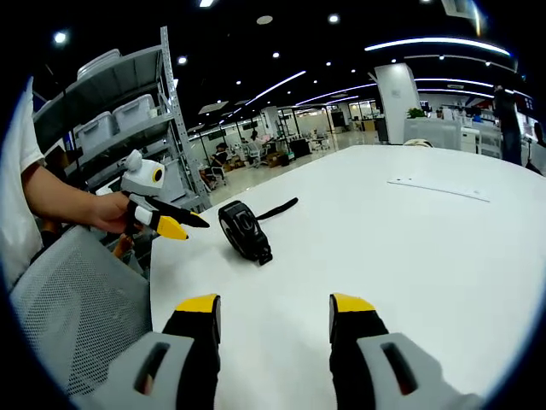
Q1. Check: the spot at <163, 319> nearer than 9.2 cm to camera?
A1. No

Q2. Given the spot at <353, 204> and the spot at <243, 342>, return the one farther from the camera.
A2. spot at <353, 204>

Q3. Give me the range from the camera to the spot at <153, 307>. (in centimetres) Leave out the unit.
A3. 21.7

